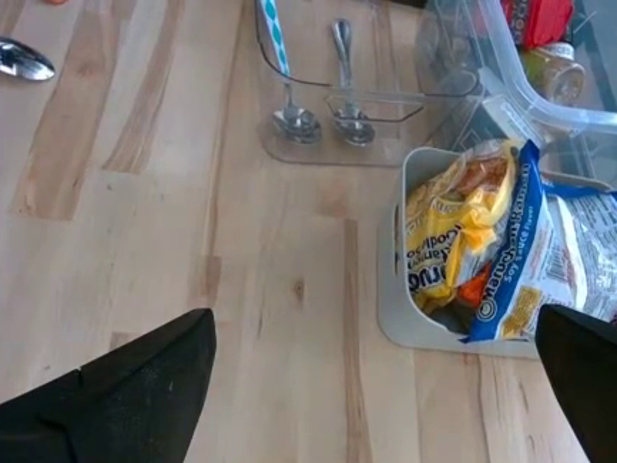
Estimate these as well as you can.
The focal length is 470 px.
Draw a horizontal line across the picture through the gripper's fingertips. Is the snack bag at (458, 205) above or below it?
above
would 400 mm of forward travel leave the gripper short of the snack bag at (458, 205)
no
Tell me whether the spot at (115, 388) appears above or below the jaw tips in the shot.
below
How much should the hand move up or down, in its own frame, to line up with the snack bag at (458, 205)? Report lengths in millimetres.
23 mm down
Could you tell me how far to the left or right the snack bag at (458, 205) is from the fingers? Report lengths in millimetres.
65 mm right
